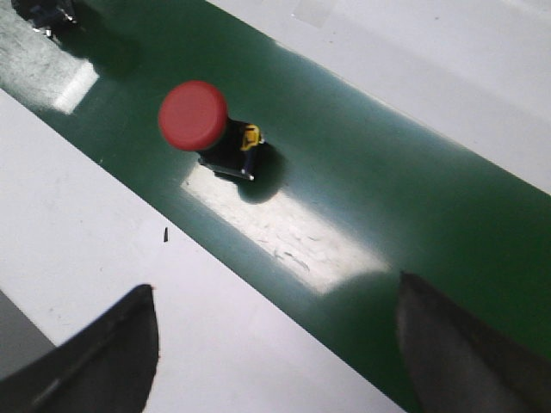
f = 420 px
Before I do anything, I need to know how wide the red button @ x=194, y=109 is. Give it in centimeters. 3.7 centimeters
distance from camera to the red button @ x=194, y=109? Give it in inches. 8.7 inches
